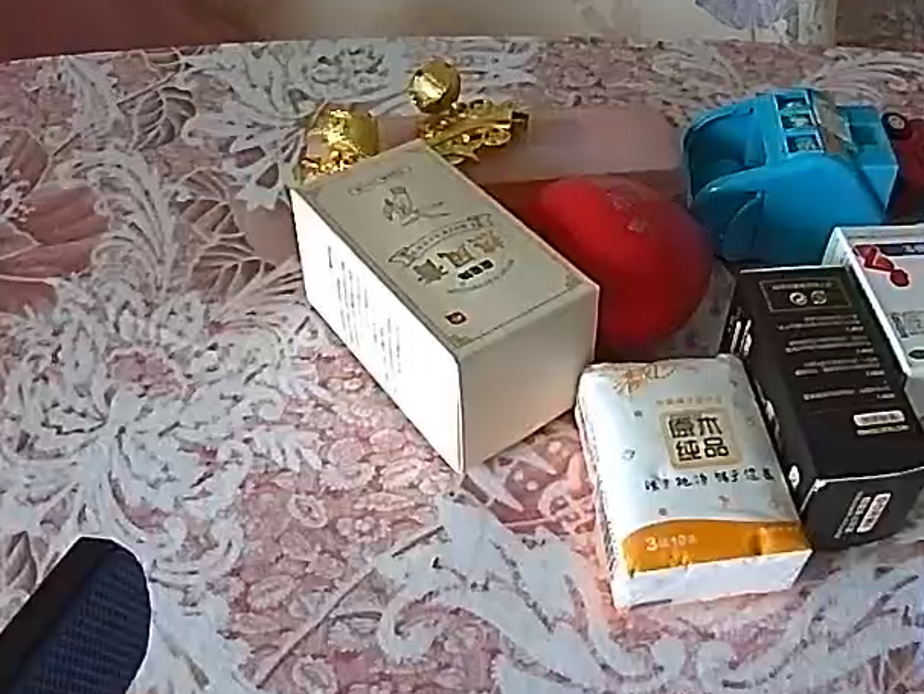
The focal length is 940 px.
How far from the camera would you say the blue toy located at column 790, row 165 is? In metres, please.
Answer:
Its depth is about 0.329 m.
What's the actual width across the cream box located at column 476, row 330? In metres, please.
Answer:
The cream box located at column 476, row 330: about 0.067 m.
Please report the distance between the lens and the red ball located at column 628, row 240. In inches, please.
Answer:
Roughly 11.6 in from the viewpoint.
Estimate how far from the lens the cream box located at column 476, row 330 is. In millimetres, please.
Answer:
I'd estimate 256 mm.
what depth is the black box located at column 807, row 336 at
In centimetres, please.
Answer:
The black box located at column 807, row 336 sits about 27.5 cm away.
